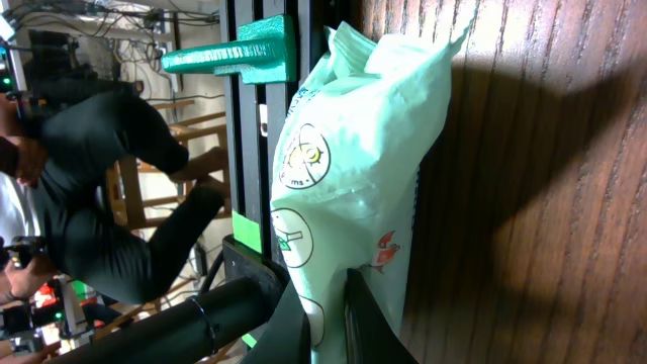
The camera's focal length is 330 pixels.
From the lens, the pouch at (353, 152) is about seven centimetres away.
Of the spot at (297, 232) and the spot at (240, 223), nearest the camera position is the spot at (297, 232).
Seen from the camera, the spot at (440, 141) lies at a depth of ten centimetres.
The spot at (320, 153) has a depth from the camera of eight centimetres.
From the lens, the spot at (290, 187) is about eight centimetres away.
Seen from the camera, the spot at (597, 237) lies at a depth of eight centimetres.
